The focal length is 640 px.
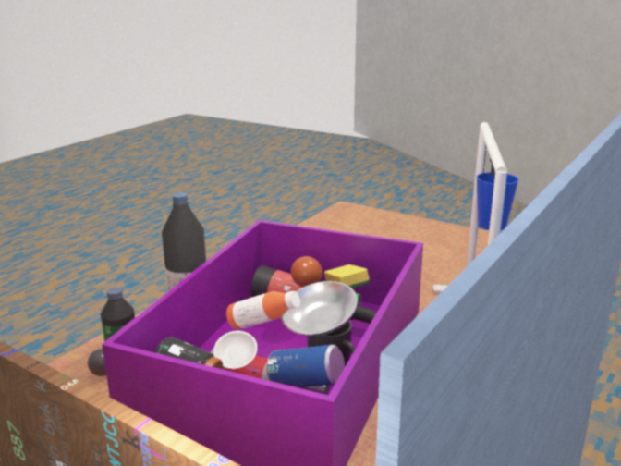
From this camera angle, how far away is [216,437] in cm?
100.2

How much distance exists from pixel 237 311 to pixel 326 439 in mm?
356

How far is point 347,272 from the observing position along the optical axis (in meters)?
1.348

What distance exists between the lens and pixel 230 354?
1181 mm

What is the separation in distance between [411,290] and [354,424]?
1.309 feet

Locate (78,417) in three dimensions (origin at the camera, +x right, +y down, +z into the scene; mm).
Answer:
(-268, 213, 719)

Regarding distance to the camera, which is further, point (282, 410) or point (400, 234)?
point (400, 234)

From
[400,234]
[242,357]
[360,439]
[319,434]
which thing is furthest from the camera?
[400,234]

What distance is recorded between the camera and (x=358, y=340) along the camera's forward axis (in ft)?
4.427

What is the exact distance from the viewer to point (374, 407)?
1.150 metres

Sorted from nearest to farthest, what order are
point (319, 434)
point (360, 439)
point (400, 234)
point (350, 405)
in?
point (319, 434)
point (350, 405)
point (360, 439)
point (400, 234)

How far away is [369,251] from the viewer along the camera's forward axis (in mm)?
1450

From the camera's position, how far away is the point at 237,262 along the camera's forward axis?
1.439m

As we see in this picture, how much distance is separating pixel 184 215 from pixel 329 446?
0.570 metres

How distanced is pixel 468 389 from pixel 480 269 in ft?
0.442

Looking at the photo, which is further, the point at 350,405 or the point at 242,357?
the point at 242,357

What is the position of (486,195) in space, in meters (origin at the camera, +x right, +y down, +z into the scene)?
(0.373, -0.079, 1.377)

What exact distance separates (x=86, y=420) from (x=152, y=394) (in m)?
0.315

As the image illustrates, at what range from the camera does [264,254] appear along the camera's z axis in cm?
155.7

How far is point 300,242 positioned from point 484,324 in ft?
2.766

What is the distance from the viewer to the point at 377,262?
1453 millimetres

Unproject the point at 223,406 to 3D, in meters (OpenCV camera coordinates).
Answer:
(-0.134, 0.267, 0.972)

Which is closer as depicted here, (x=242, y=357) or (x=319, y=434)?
(x=319, y=434)
